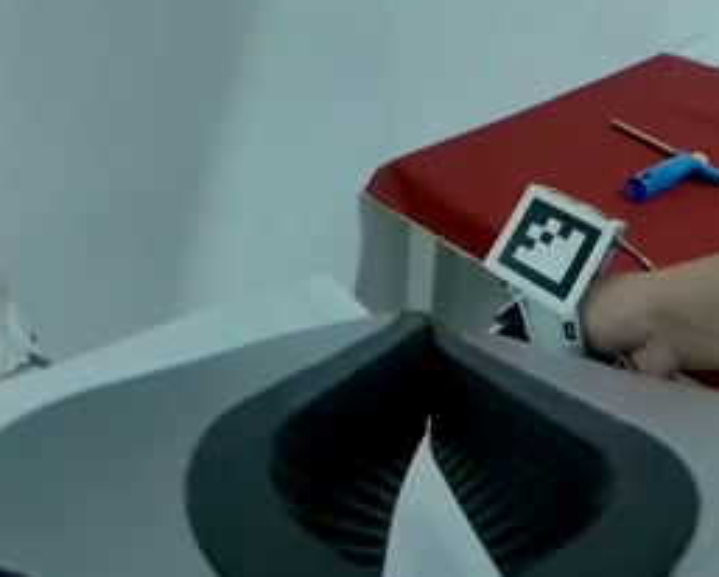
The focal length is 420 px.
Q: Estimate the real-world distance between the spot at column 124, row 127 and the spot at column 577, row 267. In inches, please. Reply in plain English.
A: The distance separating the spot at column 124, row 127 and the spot at column 577, row 267 is roughly 14 in.
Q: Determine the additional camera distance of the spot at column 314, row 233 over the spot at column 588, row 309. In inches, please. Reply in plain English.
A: The extra depth of the spot at column 314, row 233 over the spot at column 588, row 309 is 10 in.
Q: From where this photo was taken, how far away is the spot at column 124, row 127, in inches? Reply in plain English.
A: The range from the camera to the spot at column 124, row 127 is 12 in.
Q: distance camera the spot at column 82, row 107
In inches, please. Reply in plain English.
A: The distance from the camera to the spot at column 82, row 107 is 11 in.
